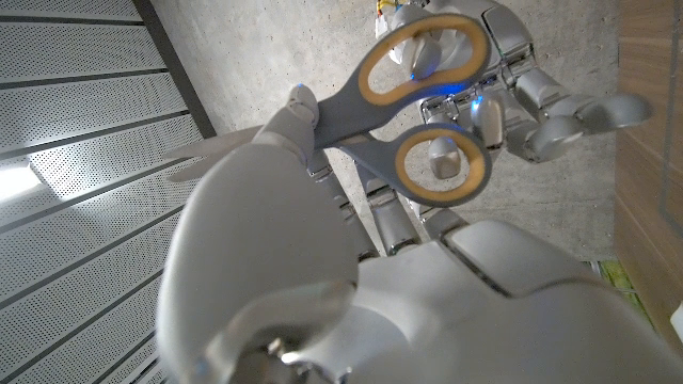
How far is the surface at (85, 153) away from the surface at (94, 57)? 15.4 inches
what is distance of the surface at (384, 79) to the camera 31.0 inches
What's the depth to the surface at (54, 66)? 36.4 inches
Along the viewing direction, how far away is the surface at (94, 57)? 40.1 inches
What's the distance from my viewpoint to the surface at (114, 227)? 39.7 inches
